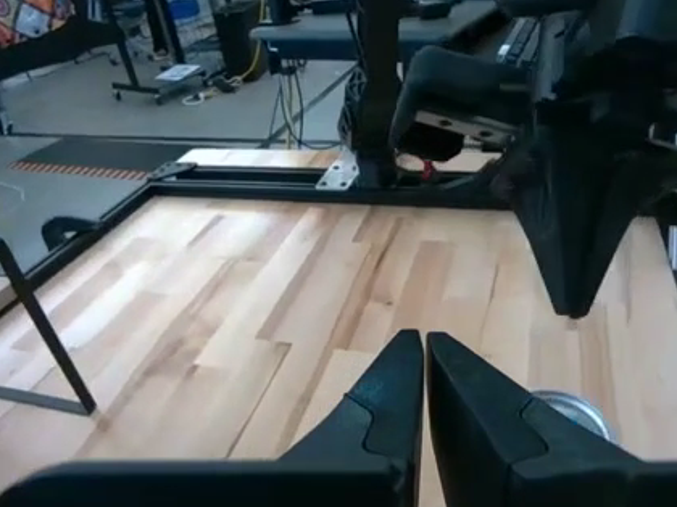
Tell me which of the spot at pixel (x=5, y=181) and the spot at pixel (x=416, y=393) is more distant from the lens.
the spot at pixel (x=5, y=181)

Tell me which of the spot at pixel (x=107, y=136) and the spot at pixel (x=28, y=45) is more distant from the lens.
the spot at pixel (x=28, y=45)

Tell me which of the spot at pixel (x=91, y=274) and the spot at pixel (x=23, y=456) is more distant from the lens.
the spot at pixel (x=91, y=274)

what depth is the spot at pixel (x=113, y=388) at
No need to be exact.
about 19 in

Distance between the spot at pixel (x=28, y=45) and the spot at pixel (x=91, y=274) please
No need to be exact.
about 213 in

